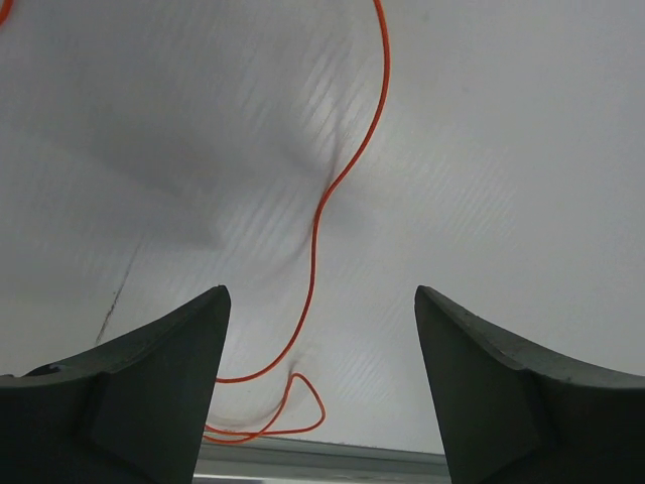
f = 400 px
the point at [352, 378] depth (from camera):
23.2 cm.
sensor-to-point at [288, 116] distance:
14.4 cm.
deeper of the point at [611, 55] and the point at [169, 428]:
The point at [611, 55].
